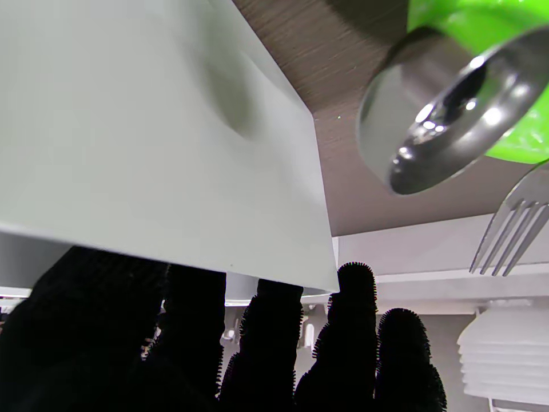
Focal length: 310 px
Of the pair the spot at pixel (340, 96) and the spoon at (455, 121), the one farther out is the spot at pixel (340, 96).
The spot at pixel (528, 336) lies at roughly 28.7 centimeters from the camera.
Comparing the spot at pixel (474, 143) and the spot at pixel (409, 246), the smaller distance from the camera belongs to the spot at pixel (474, 143).
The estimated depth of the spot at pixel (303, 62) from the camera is 14.1 centimeters.
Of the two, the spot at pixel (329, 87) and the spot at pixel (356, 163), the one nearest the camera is the spot at pixel (329, 87).
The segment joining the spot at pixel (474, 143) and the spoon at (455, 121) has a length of 0.6 centimeters.
